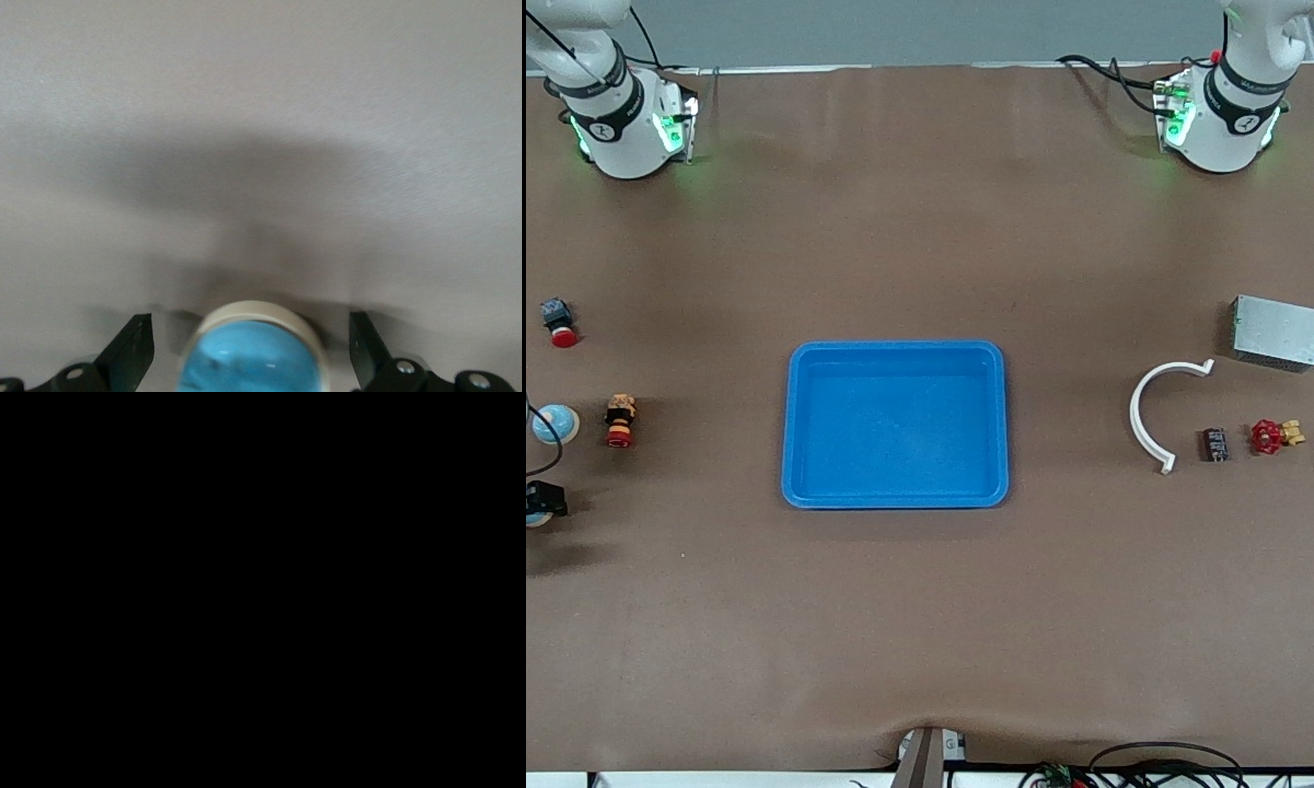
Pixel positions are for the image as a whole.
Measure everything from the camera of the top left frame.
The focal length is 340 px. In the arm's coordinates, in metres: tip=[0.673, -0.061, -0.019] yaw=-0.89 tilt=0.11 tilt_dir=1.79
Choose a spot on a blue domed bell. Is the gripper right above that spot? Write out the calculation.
Blue domed bell: pixel (253, 367)
Spot straight below the gripper: (250, 318)
Offset right in the image: about 0.007 m
Offset up in the image: about 0.001 m
Image right, in the arm's axes = (cos(yaw), sin(yaw)) = (cos(-0.89), sin(-0.89)) = (0.629, -0.777)
Image up, in the arm's axes = (-sin(yaw), cos(yaw)) = (0.777, 0.629)
Move = offset right * image right + offset up * image up = 0.007 * (0.629, -0.777) + 0.001 * (0.777, 0.629) = (0.005, -0.005) m
Goal = tip + move = (0.673, -0.061) + (0.005, -0.005) = (0.678, -0.066) m
Distance to move = sqrt(0.005^2 + (-0.005)^2) = 0.007 m
Lined up (within 0.02 m)? 0.007 < 0.02, so yes
